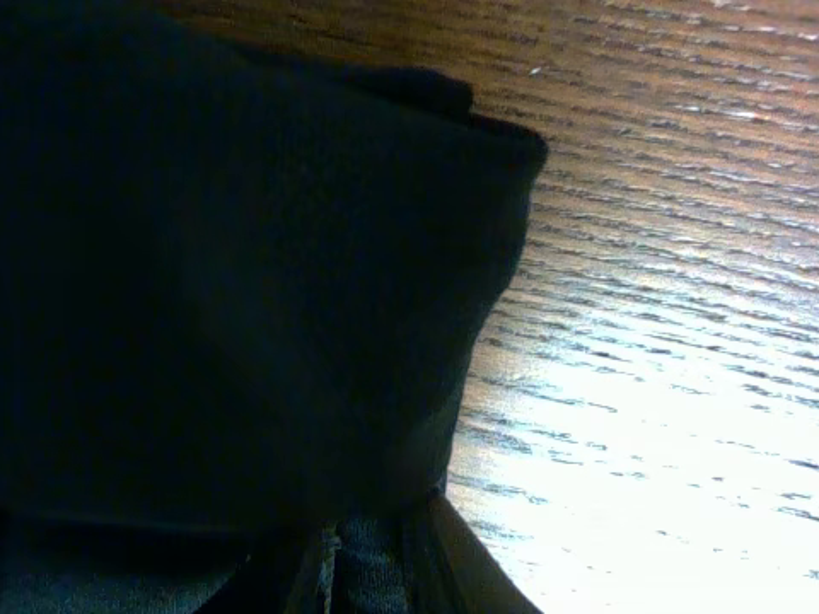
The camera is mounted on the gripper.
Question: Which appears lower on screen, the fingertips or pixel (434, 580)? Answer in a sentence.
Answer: In the 2D image, pixel (434, 580) appears lower than the fingertips.

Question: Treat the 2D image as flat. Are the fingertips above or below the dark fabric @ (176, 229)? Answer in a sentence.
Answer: In the 2D image, the fingertips are below the dark fabric @ (176, 229).

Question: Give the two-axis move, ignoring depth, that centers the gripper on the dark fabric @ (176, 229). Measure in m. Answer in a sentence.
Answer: Lining up the fingers on the dark fabric @ (176, 229) means moving them 0.027 m to the left and 0.048 m up.

